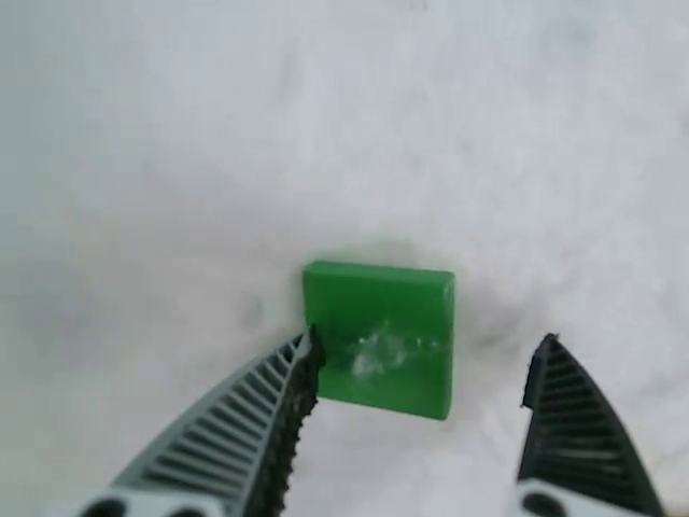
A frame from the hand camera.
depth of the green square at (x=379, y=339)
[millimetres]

116 mm

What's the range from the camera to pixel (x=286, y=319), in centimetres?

12.4 cm

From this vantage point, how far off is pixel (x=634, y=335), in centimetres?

12.4 cm

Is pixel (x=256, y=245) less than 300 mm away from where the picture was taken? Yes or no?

Yes

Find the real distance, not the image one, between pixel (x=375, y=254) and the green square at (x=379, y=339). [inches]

0.8 in

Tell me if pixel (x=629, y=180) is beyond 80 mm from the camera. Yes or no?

Yes

